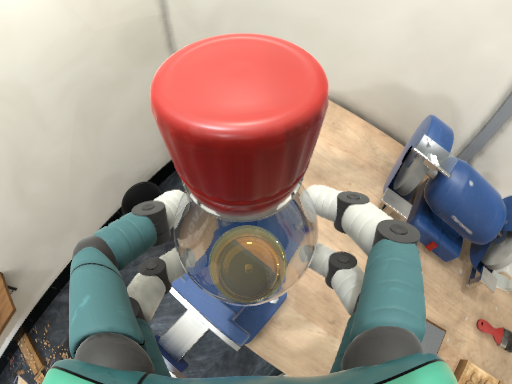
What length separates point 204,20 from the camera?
704 millimetres

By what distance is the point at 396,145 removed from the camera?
56.6 cm

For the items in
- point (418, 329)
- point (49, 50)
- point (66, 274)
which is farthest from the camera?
point (66, 274)

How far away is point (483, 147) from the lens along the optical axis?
390mm

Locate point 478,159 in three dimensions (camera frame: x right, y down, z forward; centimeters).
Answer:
(57.3, -8.4, 41.9)

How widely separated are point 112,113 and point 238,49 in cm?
113.3

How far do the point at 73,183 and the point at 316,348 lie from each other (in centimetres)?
118.1

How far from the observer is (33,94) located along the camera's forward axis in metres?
0.535

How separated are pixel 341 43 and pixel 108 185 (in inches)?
49.15

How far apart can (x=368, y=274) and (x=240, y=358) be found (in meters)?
1.277

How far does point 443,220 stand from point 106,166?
1338 mm

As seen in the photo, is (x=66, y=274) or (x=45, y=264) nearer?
(x=45, y=264)

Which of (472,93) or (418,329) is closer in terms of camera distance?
(418,329)

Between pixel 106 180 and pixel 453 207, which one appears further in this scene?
pixel 106 180

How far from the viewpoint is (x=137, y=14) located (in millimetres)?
688

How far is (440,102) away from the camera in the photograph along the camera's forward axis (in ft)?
1.367

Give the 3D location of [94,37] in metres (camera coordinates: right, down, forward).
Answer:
(-0.605, -0.579, 0.613)

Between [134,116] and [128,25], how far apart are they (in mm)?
455

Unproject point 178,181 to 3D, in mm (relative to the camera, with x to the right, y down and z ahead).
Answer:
(-513, -69, 1518)

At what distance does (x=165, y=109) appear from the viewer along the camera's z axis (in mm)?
33

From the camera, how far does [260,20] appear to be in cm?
58.2

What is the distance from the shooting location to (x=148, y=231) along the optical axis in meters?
0.091

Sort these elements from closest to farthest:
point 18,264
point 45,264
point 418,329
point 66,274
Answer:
point 418,329, point 18,264, point 45,264, point 66,274
